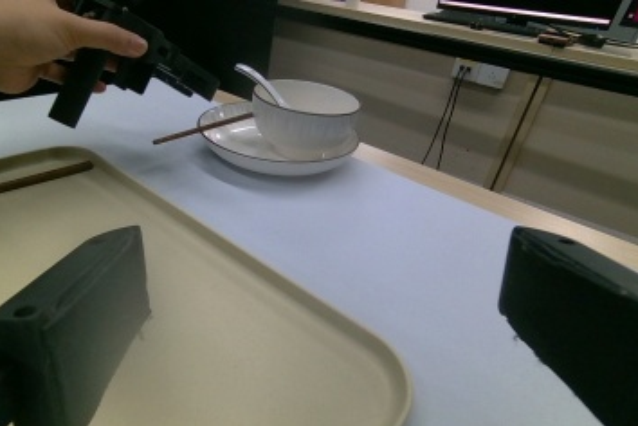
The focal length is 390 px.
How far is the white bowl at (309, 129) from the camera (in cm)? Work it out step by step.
True size ≈ 10.1 cm
Edge pixels: (255, 120), (355, 120)
Size in pixels = 355 - 255 = 100 px
Distance = focal length · true size / size in pixels = 390 · 10.1 / 100 = 39.4 cm
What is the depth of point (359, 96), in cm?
158.3
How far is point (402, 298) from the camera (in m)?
0.274
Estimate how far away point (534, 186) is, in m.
1.336
